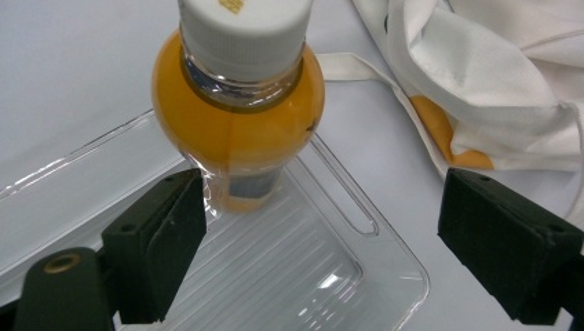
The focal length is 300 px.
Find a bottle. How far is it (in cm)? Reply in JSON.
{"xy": [262, 123], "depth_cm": 9.3}
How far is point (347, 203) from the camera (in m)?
0.240
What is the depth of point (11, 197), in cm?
19.5
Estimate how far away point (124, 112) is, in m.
0.224
